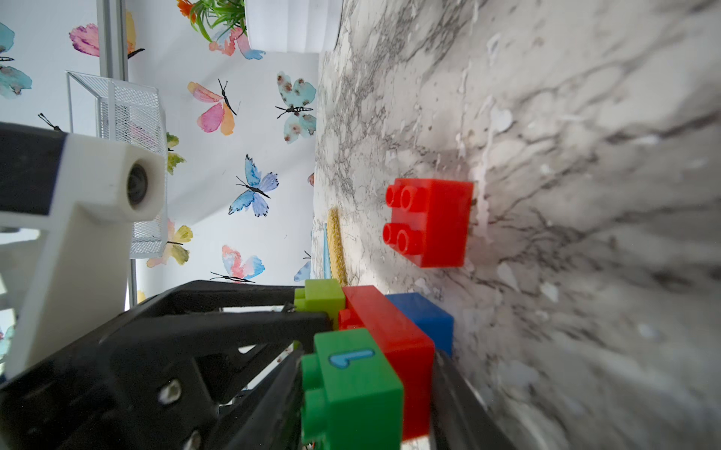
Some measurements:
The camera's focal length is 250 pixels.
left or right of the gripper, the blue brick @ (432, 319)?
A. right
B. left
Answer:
A
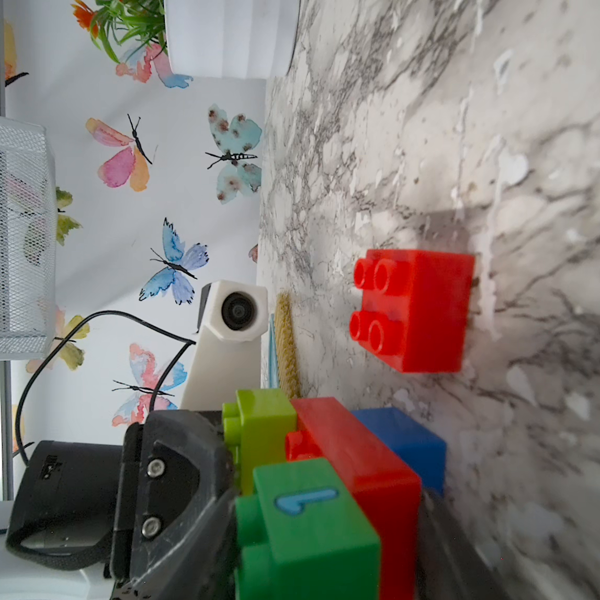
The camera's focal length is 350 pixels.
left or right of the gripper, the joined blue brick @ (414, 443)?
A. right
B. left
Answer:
A
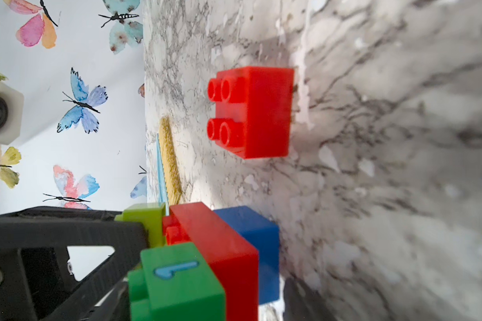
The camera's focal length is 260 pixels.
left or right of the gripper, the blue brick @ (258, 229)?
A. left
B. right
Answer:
B
